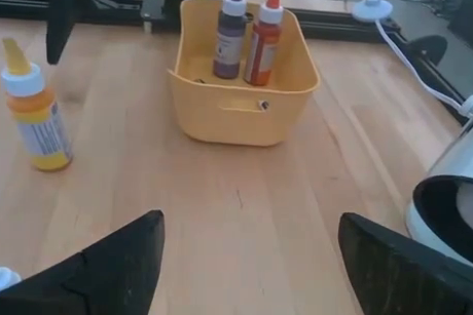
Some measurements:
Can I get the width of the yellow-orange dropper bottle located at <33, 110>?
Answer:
Something like 3 centimetres.
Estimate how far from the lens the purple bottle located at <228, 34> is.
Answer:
38 centimetres.
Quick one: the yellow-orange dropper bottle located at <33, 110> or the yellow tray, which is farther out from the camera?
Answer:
The yellow tray is more distant.
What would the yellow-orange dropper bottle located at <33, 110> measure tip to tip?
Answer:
Somewhere around 11 centimetres.
